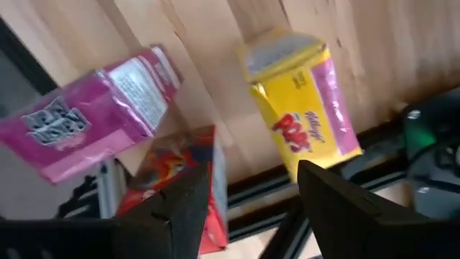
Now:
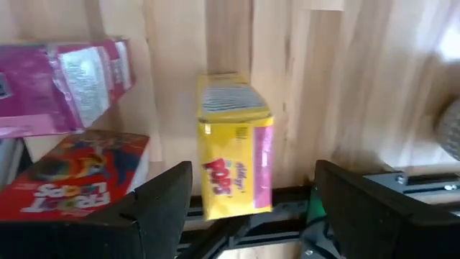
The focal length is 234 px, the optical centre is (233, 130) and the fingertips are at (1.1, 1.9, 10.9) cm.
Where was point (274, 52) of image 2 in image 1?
out of view
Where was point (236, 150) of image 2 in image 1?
[299, 100]
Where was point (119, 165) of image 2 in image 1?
[197, 159]
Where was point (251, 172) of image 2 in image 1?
[324, 117]
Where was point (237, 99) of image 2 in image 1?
[281, 48]
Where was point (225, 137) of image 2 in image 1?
[282, 90]
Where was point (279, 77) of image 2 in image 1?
[322, 10]
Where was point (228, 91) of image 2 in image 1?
[270, 46]
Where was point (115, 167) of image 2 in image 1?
[194, 161]
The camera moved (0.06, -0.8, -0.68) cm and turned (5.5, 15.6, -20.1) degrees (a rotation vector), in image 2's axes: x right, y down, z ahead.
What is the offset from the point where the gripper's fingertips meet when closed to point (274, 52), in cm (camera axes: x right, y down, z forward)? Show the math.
In image 1: out of view, so can't triangulate
Depth ≈ 22.7 cm
Right of the camera = (x - centre x) · depth / focal length = (274 - 233) · 22.7 / 234 = 4.0 cm
Down from the camera = (y - centre y) · depth / focal length = (52 - 130) · 22.7 / 234 = -7.6 cm
From the fingertips = (right, down, depth) - fingertips = (4.0, -7.6, 22.7) - (1.1, 1.9, 10.9) = (2.9, -9.5, 11.8) cm
If I closed now, would that point be between the fingertips? no
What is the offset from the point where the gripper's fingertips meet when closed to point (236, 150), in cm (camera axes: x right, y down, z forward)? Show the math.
In image 1: (299, 100)
Lens distortion: small
With the camera's turn undone = (299, 100) rotated by (-5.5, -15.6, 20.1) degrees = (237, 136)
Disparity in y = 136 - 150 = -14 px
Pixels from centre = 136 - 130 = 6 px
Depth = (focal length · move down - pixels from centre · move ahead) / disparity = (234 · (-0.8) - 6 · (-0.68)) / (-14) = (-187.2 - (-4.08)) / (-14) = -183.12 / (-14) = 13.1 cm
Right of the camera = (x - centre x) · depth / focal length = (236 - 233) · 13.1 / 234 = 0.2 cm
Down from the camera = (y - centre y) · depth / focal length = (150 - 130) · 13.1 / 234 = 1.1 cm
From the fingertips = (right, down, depth) - fingertips = (0.2, 1.1, 13.1) - (1.1, 1.9, 10.9) = (-0.9, -0.8, 2.2) cm
If I closed now, would that point be between the fingertips? no
